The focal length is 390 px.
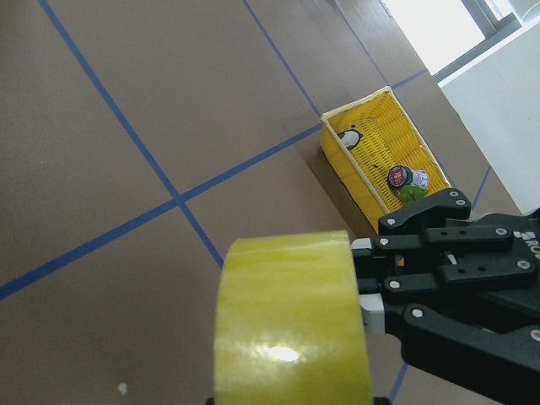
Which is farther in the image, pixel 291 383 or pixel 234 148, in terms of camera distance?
pixel 234 148

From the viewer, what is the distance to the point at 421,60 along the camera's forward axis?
4.384 feet

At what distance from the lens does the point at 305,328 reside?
132 millimetres

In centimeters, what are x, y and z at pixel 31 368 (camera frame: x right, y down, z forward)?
(-19.2, 13.2, 31.3)

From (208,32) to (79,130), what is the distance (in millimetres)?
315

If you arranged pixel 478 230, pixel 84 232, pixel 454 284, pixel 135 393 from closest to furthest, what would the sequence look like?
pixel 454 284 < pixel 478 230 < pixel 135 393 < pixel 84 232

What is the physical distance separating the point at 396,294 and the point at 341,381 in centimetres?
6.8

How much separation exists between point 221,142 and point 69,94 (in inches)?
7.87

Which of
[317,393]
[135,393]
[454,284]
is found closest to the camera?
[317,393]

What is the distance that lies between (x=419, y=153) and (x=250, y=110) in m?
0.41

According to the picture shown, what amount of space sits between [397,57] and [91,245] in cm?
110.4

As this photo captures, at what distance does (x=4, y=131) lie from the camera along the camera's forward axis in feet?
1.23

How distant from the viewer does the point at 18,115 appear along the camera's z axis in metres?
0.39

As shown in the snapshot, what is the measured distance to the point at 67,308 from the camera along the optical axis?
348 millimetres

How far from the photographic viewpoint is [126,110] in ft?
1.56

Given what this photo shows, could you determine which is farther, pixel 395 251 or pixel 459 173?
pixel 459 173

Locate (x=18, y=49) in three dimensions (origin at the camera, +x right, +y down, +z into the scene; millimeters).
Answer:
(-269, -166, 418)

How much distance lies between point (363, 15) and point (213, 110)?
796 millimetres

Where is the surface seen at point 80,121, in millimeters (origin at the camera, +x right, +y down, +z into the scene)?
(-208, -91, 430)

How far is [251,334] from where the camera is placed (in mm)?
133

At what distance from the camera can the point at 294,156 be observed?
2.147 ft

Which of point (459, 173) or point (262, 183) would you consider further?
point (459, 173)

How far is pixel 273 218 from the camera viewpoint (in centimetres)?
56.2
